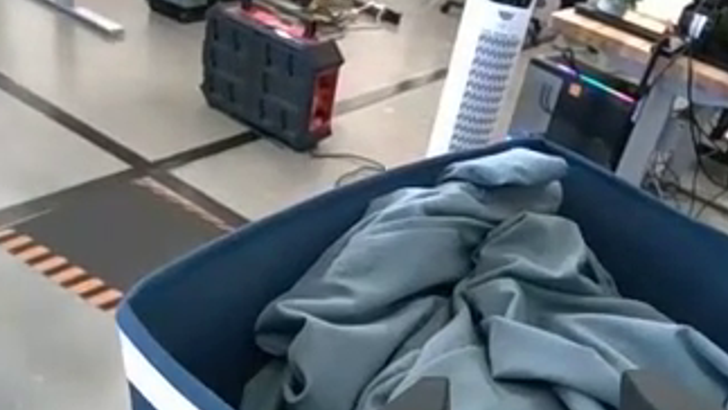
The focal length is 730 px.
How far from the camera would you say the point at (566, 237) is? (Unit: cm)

Approx. 47.9 cm

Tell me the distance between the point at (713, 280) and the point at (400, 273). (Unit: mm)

Approx. 228 mm

